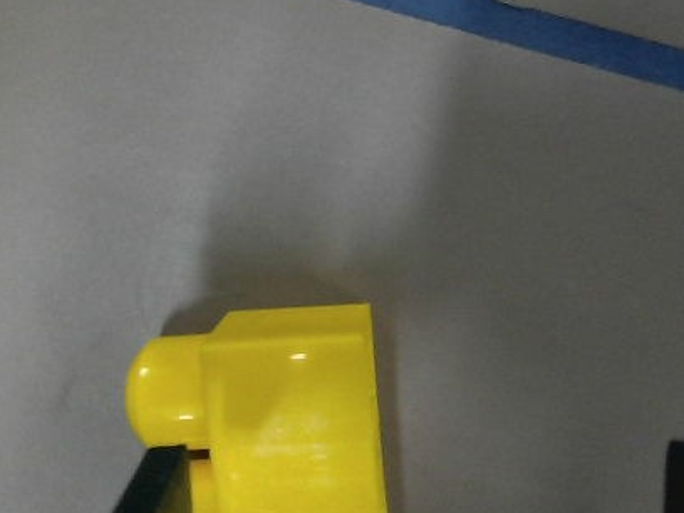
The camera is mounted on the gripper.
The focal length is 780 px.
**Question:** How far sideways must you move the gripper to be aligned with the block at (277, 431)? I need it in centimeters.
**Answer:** Left 3.3 cm.

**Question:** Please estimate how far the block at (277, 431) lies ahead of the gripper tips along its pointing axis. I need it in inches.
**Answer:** ~0.2 in.

